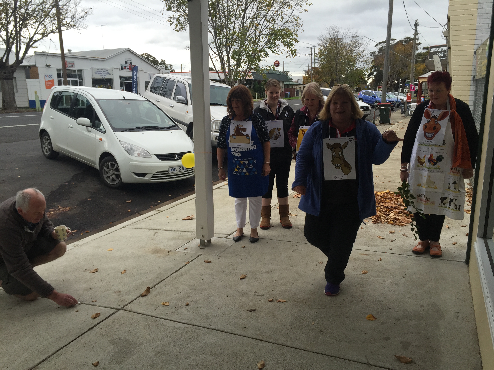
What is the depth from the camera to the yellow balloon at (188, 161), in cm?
507.0
